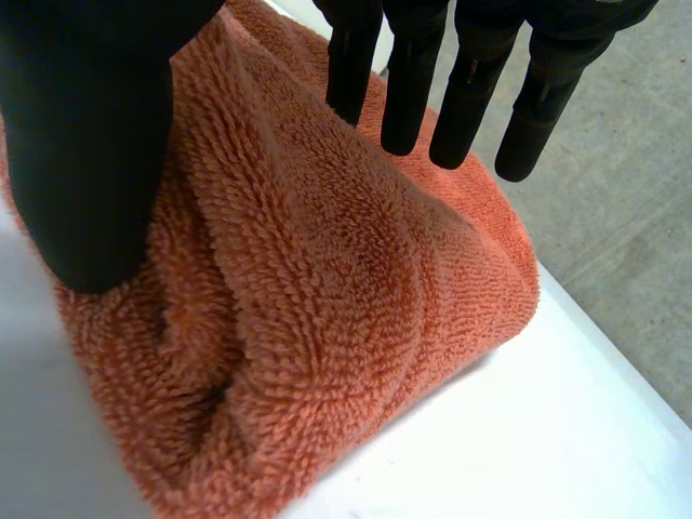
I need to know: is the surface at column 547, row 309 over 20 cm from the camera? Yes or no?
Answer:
yes
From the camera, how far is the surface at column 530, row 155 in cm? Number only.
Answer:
13.9
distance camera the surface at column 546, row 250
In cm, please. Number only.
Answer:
66.3
